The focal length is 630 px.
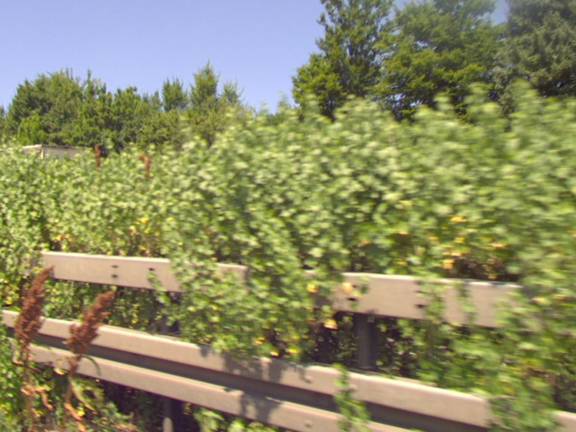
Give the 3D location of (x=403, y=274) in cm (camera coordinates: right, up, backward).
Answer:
(49, -25, -287)

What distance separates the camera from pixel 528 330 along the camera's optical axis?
99.0 inches

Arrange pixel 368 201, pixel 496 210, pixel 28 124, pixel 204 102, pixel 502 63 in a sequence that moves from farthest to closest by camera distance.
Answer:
pixel 28 124 > pixel 204 102 > pixel 502 63 > pixel 368 201 > pixel 496 210

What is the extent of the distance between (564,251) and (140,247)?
306 cm

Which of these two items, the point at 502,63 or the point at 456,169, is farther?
the point at 502,63

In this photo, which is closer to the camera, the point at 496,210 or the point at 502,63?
the point at 496,210

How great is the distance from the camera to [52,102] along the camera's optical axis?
146 feet

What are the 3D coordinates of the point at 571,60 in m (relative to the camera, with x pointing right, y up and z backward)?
(9.76, 5.31, -23.85)

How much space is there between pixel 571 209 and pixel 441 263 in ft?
2.53

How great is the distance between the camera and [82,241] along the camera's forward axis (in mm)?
4894

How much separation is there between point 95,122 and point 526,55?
25.5 metres

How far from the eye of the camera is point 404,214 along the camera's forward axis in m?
3.05

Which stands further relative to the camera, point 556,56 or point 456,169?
point 556,56

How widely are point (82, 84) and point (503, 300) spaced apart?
46.8 meters

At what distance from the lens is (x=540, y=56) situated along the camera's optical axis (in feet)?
80.3

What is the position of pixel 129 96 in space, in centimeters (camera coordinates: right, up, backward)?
(-1060, 783, -4129)

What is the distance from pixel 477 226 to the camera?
9.32ft

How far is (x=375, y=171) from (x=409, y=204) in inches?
8.7

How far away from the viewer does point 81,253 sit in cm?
435

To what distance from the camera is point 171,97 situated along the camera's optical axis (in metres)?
39.5

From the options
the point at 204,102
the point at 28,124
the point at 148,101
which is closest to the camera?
the point at 204,102

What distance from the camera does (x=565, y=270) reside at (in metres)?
2.71

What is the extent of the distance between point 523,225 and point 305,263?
2.93 feet
